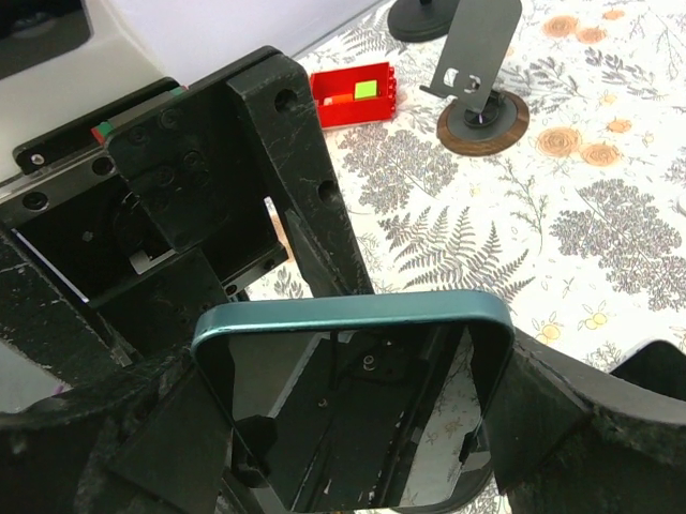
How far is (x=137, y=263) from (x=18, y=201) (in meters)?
0.043

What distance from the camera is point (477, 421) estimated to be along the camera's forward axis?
0.126 meters

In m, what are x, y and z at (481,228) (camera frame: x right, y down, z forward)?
(0.126, -0.026, 0.418)

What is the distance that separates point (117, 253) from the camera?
15.9cm

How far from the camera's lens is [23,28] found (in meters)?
0.111

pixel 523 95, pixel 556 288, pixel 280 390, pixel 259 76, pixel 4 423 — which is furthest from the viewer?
pixel 523 95

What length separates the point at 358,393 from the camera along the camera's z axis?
0.380ft

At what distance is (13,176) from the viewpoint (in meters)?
0.130

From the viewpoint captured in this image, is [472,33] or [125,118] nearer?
[125,118]

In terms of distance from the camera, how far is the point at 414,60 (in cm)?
58.1

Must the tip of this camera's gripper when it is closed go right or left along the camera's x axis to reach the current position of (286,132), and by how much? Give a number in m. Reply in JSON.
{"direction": "left", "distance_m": 0.022}

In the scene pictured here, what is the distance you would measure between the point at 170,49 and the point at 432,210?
0.489 m

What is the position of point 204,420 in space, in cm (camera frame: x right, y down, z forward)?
(-3.2, 3.8, 10.9)

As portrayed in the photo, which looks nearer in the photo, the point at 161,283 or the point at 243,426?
the point at 243,426

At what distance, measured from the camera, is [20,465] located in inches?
2.06

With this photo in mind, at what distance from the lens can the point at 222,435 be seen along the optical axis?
4.80 inches

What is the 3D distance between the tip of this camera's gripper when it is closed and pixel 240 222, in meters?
0.060

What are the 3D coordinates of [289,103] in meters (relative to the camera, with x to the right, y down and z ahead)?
(-0.016, -0.046, 0.141)

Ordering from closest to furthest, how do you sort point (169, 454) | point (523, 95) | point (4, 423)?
1. point (4, 423)
2. point (169, 454)
3. point (523, 95)

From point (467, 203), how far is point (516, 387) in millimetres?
354

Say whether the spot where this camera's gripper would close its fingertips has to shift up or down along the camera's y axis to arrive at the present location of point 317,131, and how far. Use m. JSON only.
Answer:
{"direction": "up", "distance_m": 0.060}

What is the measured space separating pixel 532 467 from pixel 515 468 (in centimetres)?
1.1

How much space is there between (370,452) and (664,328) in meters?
0.292

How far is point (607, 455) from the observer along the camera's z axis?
6.4 cm

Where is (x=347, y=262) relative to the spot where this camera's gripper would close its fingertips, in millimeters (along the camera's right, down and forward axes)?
(-3, -18, 10)

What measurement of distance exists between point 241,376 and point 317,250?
0.057m
